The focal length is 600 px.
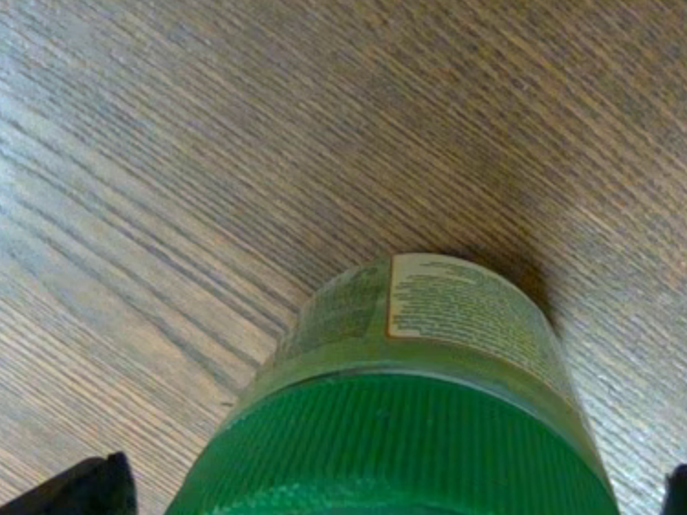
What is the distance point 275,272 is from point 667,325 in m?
0.092

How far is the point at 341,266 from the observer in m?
0.140

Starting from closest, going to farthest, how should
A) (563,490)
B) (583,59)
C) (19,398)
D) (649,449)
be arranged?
(563,490) → (583,59) → (649,449) → (19,398)

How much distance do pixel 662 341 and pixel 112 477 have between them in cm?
11.6

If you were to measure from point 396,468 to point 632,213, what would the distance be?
0.089 metres

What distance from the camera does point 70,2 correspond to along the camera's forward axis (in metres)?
0.134

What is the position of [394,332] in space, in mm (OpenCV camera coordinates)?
(8, 12, 95)

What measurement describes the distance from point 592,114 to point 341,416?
8.5 centimetres

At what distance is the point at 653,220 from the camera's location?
0.406ft

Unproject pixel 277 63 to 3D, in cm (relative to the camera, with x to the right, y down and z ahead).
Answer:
(-1.4, -4.1, 13.0)

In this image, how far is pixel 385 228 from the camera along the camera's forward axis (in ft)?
0.445

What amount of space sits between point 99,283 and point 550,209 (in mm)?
111

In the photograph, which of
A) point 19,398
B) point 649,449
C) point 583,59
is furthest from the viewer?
point 19,398

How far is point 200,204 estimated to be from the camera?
142mm

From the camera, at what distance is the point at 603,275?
5.09 inches

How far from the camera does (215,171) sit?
139mm

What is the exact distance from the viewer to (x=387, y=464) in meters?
0.065

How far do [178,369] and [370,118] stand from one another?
0.081m

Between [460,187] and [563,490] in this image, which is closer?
[563,490]

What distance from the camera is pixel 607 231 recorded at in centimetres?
12.6

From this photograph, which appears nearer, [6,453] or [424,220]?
[424,220]

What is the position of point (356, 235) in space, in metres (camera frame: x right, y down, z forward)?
(0.003, -0.005, 0.137)

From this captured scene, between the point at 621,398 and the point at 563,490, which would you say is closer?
the point at 563,490
